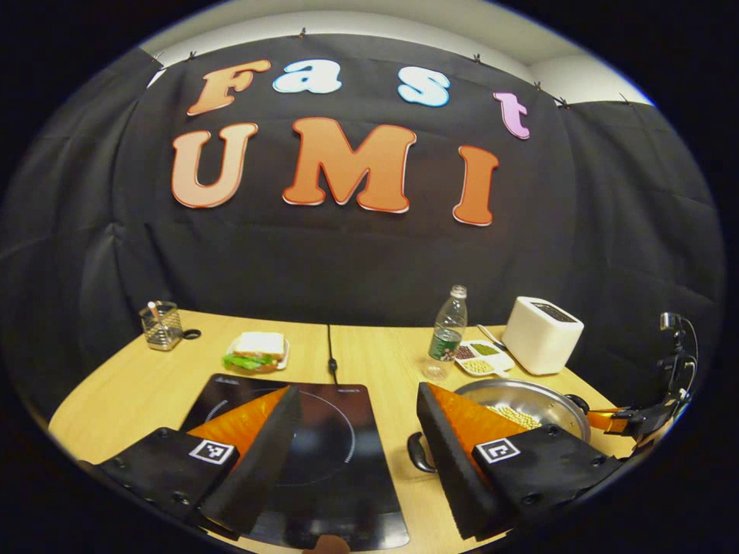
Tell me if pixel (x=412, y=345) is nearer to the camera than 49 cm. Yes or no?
no
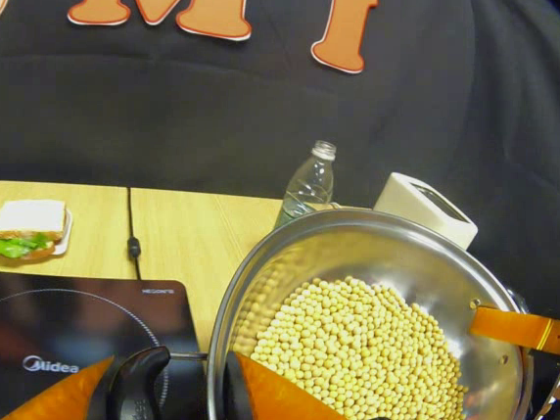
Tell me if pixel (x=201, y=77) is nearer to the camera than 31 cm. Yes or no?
no
